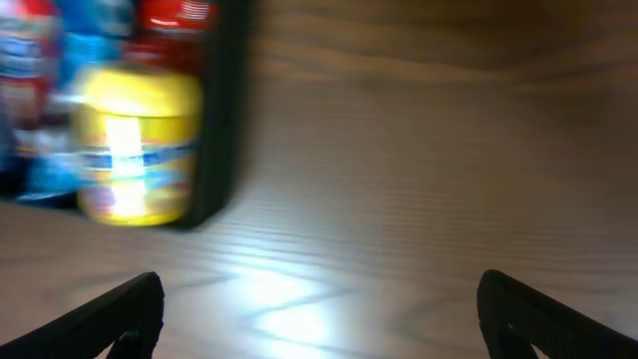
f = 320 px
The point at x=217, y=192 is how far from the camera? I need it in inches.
approx. 10.3in
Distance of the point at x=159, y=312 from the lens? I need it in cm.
approx. 9.6cm
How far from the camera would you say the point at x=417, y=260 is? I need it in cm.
approx. 28.1cm
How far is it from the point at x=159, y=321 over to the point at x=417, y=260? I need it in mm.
approx. 231mm
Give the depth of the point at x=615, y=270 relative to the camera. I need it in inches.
approx. 10.6in
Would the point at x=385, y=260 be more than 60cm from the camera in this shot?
nope
